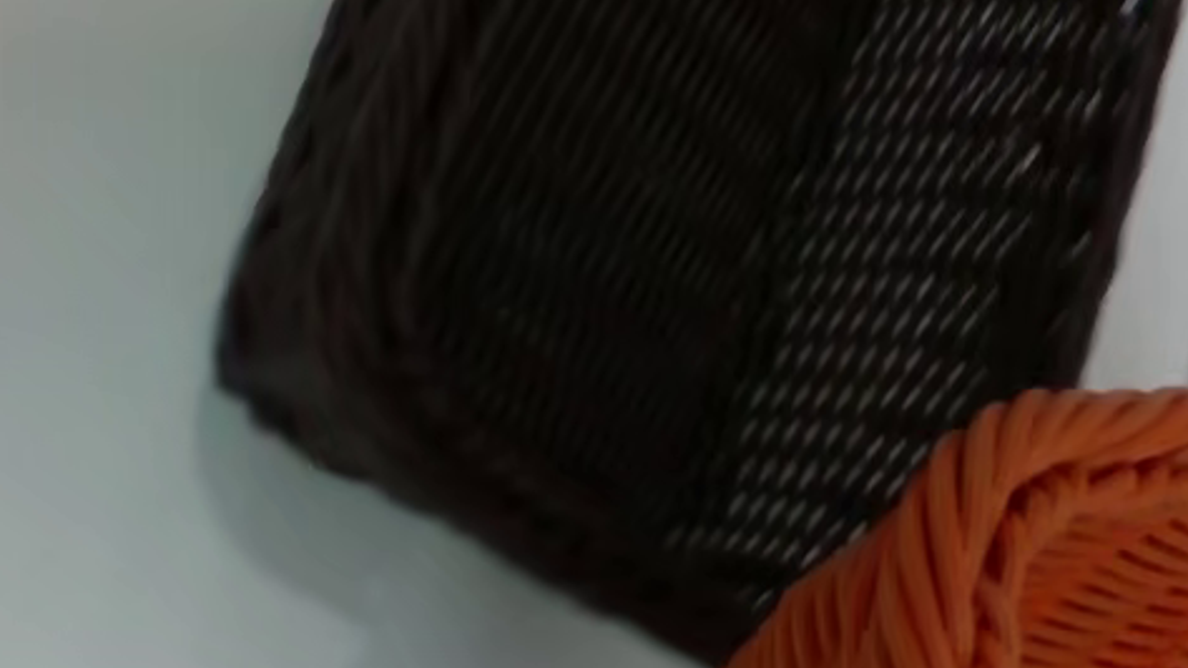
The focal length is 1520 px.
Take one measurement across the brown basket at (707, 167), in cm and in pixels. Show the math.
Physical size ≈ 20.1 cm
Edge pixels: (325, 34), (1102, 292)
Size in pixels = sqrt((1102 - 325)^2 + (292 - 34)^2) = 819 px
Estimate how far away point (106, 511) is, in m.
0.314
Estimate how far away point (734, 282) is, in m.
0.423
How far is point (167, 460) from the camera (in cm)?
32.3
